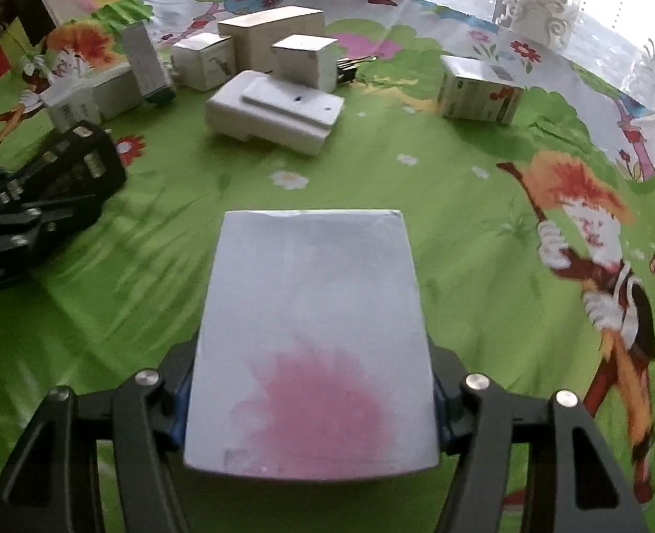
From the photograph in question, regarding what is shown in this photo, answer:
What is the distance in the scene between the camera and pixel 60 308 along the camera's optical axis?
0.119m

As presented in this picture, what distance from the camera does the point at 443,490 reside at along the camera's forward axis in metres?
0.093

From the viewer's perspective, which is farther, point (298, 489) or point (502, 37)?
point (502, 37)

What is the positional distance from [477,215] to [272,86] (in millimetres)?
154

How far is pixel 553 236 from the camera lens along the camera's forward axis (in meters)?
0.165

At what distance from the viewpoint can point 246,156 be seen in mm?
185

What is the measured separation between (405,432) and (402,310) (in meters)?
0.036

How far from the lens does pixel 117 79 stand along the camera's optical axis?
192 millimetres

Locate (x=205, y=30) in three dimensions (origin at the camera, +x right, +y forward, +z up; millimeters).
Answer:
(-167, 340, 321)

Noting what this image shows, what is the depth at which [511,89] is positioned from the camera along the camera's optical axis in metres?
0.200

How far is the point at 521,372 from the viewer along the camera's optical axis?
11.9 centimetres

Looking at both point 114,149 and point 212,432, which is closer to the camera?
point 212,432

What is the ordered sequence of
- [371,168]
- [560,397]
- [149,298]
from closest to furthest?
[560,397], [149,298], [371,168]

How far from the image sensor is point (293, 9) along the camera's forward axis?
9.80 inches

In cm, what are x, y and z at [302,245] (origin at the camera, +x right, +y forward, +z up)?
(-0.8, 10.6, 0.7)

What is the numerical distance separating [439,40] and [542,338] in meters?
0.332

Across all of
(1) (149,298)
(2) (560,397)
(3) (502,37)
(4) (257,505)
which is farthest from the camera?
(3) (502,37)

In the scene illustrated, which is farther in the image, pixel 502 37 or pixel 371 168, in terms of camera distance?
pixel 502 37

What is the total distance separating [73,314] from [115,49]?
414mm

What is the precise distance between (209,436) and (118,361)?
6.9 cm

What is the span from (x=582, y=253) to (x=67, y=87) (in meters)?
0.395

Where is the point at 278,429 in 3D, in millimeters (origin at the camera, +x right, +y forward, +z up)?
(-12, 75, -41)

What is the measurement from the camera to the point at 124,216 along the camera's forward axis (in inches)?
6.06
